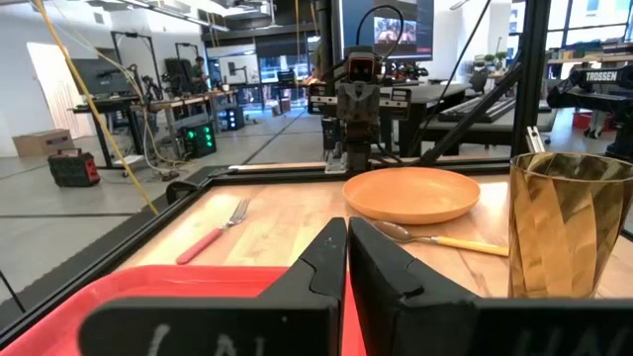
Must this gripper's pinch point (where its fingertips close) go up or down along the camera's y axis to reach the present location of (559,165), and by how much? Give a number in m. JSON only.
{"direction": "up", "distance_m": 0.034}

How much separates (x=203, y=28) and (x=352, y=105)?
652.0 centimetres

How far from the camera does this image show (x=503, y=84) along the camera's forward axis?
672 millimetres

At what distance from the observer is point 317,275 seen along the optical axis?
66mm

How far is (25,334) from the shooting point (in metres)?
0.32

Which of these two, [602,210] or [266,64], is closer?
[602,210]

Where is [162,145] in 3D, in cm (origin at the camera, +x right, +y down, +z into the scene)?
(-231.3, -52.2, 471.4)

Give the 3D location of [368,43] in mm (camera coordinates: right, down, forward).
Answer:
(182, -510, 1177)

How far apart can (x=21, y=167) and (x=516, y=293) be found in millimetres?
6692

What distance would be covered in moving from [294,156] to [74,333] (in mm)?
4050

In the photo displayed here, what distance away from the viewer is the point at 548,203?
10.32 inches

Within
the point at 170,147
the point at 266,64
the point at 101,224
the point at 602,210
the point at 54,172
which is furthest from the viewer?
the point at 266,64

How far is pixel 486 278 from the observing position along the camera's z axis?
379 mm

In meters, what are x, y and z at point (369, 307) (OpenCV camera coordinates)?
(0.013, 0.032, 0.082)

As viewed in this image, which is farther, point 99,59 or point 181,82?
point 181,82

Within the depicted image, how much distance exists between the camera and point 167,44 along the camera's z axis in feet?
18.73

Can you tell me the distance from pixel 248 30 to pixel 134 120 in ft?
9.12

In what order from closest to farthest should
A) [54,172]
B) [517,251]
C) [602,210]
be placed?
[602,210] → [517,251] → [54,172]

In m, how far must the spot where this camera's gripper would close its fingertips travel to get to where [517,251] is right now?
0.27

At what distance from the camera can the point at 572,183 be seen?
0.803 ft

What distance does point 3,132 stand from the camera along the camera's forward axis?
5.11 meters

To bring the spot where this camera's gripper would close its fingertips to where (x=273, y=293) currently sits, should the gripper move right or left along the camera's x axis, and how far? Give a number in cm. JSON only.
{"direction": "left", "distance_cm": 1.9}

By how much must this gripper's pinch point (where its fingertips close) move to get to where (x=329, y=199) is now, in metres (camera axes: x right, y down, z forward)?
(0.012, 0.018, 0.553)

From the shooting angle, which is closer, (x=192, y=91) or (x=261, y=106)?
(x=192, y=91)

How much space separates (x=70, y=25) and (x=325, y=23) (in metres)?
5.57

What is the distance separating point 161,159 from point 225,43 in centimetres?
277.0

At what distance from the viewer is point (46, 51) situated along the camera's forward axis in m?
5.33
